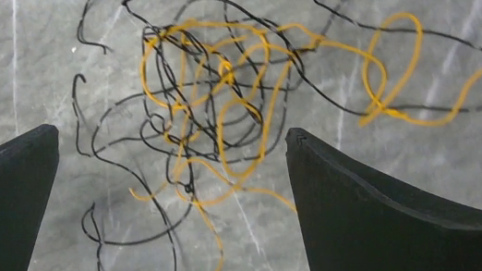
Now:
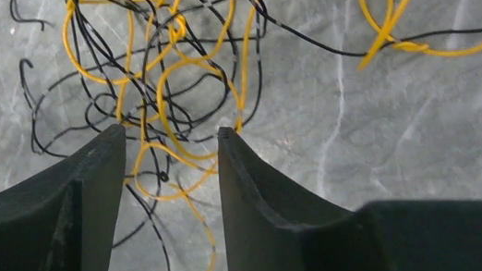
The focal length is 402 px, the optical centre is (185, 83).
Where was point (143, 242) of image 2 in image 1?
[154, 244]
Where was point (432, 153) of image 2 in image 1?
hidden
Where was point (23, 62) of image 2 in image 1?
[78, 76]
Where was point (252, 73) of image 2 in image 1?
[276, 116]
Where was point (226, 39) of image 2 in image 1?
[258, 86]
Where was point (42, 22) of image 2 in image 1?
[103, 47]
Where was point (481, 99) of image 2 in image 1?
[438, 158]
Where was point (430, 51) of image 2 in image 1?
[407, 118]
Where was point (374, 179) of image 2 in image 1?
hidden
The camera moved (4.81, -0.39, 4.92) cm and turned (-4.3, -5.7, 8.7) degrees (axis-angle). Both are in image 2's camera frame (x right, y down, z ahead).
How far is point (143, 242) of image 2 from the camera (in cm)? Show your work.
Same point in image 1: (154, 244)
Lens distortion: small
Without the rotation = (154, 244) rotated by (4.3, 5.7, -8.7) degrees = (216, 210)
Parallax in x = 216 - 143 = 73 px
Pixels from centre = 216 - 185 = 31 px
Depth = (focal length · move right - pixels from centre · move ahead) / parallax = (402 · 4.81 - 31 · 4.92) / 73 = (1933.62 - 152.52) / 73 = 1781.1 / 73 = 24.4 cm
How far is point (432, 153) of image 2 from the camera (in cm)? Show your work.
Same point in image 1: hidden, so can't triangulate
Estimated depth ≈ 18.0 cm
